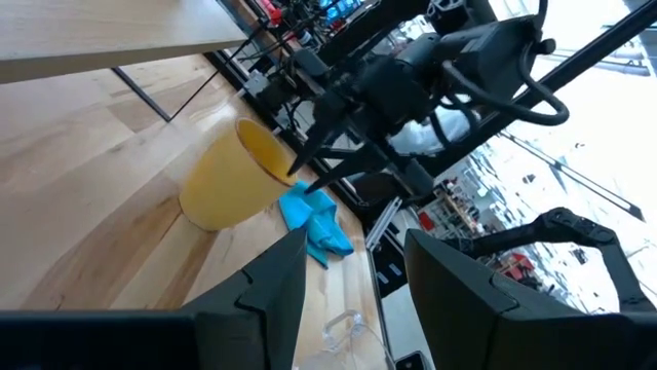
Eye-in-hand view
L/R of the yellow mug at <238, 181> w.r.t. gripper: left
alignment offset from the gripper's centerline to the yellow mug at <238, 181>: 9.1 cm to the left; 3.9 cm down
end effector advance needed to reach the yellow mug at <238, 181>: 17.8 cm
